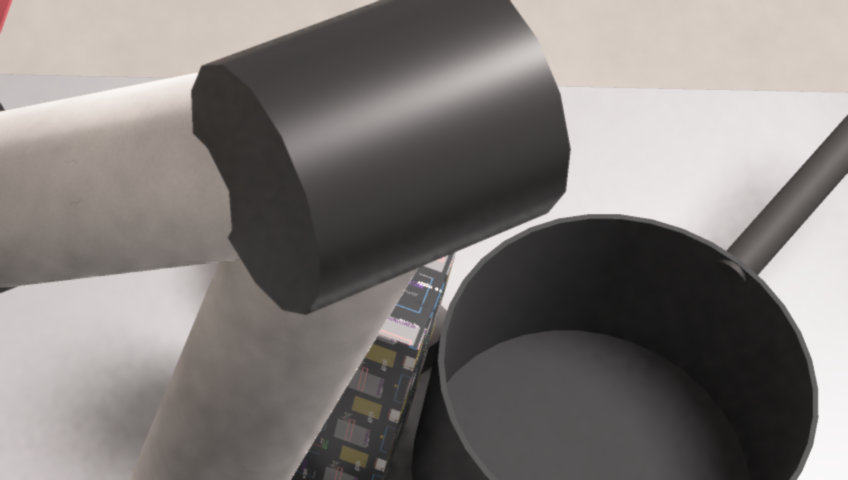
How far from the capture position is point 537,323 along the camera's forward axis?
53.31 inches

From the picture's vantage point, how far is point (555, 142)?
0.712 metres

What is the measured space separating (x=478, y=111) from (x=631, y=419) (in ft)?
2.181

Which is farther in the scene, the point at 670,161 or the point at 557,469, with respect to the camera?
the point at 670,161

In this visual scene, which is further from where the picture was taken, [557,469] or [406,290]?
[557,469]

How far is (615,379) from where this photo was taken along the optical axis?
135.4 cm

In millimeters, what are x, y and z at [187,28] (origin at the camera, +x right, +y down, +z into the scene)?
(-238, -213, 2394)

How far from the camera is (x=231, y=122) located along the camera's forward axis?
707 millimetres

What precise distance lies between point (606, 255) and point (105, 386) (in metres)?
0.284

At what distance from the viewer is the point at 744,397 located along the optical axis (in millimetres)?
1325

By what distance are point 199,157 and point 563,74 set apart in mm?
1716

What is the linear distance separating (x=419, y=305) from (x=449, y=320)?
66 millimetres

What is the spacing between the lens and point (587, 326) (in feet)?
4.475

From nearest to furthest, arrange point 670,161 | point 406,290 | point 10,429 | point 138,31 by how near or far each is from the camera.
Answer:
point 406,290
point 10,429
point 670,161
point 138,31

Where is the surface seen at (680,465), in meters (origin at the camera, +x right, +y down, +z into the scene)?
(0.143, 0.126, 1.329)

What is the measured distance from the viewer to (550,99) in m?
0.708

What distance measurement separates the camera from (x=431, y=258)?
72.3 centimetres

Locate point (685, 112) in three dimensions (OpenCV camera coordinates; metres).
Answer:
(0.162, -0.079, 1.474)

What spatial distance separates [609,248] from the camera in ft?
4.269

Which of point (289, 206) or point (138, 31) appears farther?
point (138, 31)

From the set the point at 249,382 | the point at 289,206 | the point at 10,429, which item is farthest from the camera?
the point at 10,429

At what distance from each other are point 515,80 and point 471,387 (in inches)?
25.41

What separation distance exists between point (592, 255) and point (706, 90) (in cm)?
22.4
